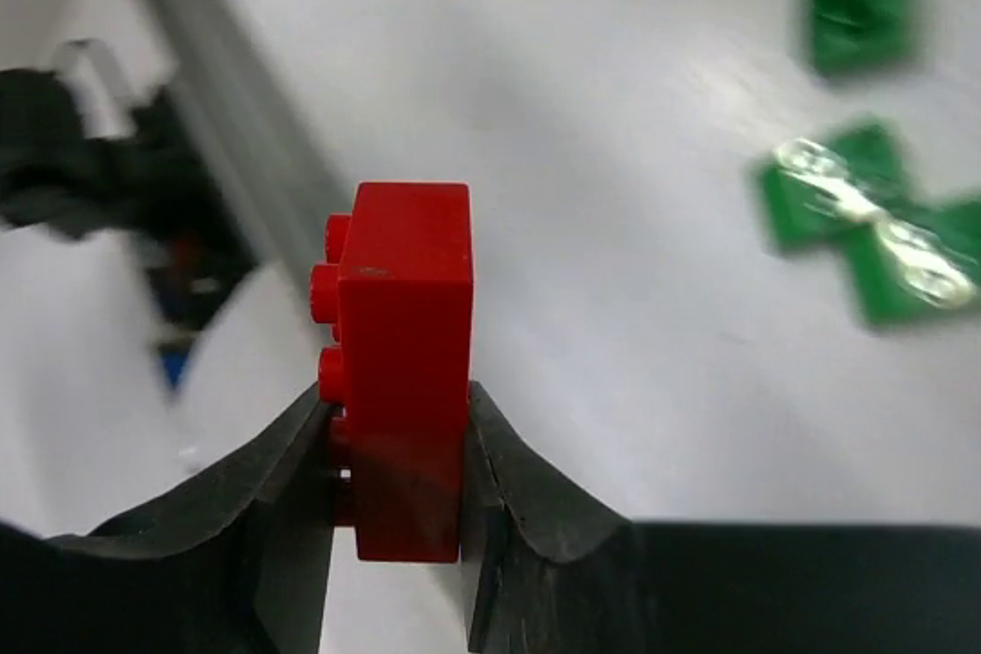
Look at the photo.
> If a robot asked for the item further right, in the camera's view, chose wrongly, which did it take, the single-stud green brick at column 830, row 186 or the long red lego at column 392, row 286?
the long red lego
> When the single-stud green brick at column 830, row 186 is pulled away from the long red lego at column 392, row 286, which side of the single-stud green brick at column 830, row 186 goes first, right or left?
right
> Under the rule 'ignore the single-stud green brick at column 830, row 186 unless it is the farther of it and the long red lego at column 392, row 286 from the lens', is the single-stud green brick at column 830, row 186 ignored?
no
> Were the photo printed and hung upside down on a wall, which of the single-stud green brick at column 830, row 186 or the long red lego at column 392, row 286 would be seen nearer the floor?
the single-stud green brick
